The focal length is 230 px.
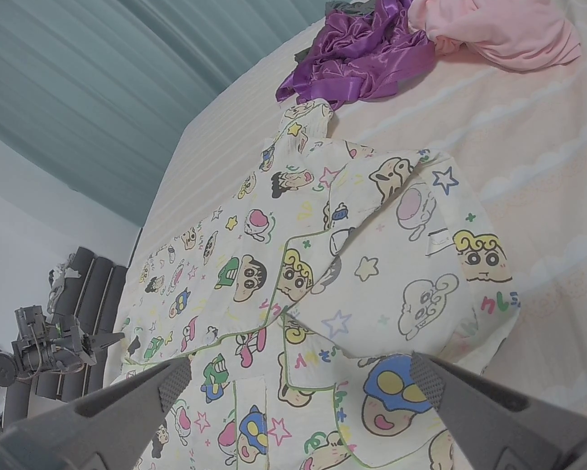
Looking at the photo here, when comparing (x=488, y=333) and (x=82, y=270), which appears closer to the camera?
(x=488, y=333)

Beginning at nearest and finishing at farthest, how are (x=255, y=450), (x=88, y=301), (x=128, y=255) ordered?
(x=255, y=450) < (x=88, y=301) < (x=128, y=255)

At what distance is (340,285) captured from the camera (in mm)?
192

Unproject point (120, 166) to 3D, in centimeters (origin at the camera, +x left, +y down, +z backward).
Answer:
(141.1, -56.6, -161.2)

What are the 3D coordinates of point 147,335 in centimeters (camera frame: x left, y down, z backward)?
(26.2, 17.7, -35.6)

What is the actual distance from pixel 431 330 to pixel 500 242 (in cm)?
8.2

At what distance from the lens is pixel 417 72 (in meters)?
0.25

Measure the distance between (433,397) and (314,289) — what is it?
141mm

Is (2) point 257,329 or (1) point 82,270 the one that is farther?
(1) point 82,270

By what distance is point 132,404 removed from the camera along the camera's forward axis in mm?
48

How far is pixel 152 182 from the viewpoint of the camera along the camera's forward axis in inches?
70.85

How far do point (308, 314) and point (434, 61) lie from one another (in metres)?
0.38

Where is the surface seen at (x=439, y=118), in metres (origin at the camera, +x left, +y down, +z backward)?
(-0.161, -0.130, -0.218)

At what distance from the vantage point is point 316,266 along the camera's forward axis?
21.6 centimetres

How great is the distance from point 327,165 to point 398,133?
0.09 m

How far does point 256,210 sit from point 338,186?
121mm

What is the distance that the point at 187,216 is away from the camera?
0.49 m

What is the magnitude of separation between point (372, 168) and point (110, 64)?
177.8 cm

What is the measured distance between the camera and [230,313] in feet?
0.81

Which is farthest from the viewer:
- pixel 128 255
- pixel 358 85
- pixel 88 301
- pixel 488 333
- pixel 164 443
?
pixel 128 255

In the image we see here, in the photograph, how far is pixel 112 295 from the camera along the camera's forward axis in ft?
5.18

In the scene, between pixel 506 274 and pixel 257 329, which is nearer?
pixel 506 274

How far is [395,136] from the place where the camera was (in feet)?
0.81
